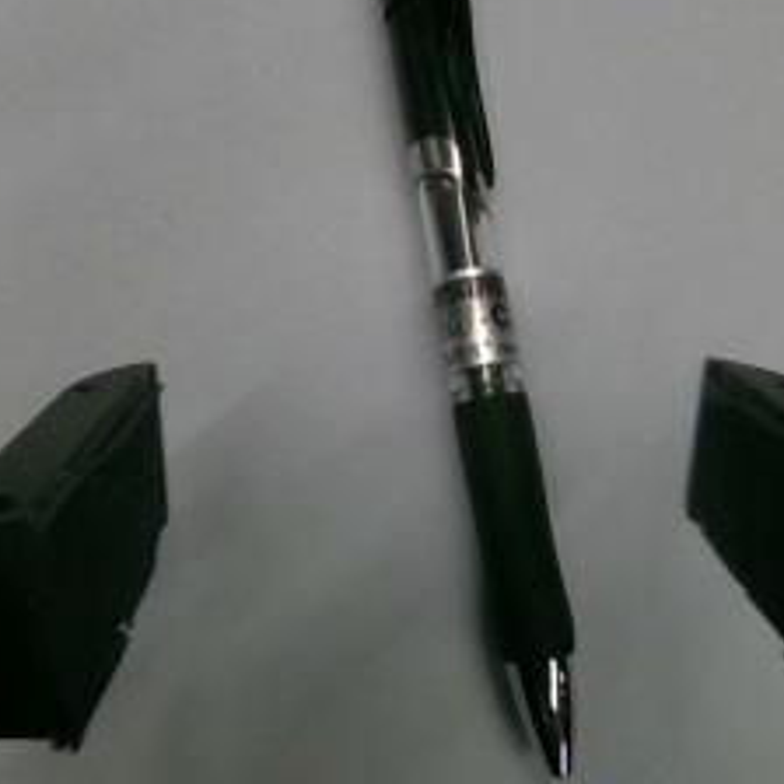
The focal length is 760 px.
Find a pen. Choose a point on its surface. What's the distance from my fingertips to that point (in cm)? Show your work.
Where the fingertips would meet: at (415, 414), depth ≈ 11.4 cm
Pen: at (470, 344), depth ≈ 12.3 cm
Forward = object depth − fingertip depth = 12.3 − 11.4 = 0.9 cm
Right of the fingertips ≈ 1.0 cm
Down from the fingertips ≈ -1.1 cm
Straight-line distance = √(forward² + right² + down²) = √(0.9² + 1.0² + (-1.1)²) = 1.7 cm
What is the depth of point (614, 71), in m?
0.142
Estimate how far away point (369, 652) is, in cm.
11.9
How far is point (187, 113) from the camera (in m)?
0.138
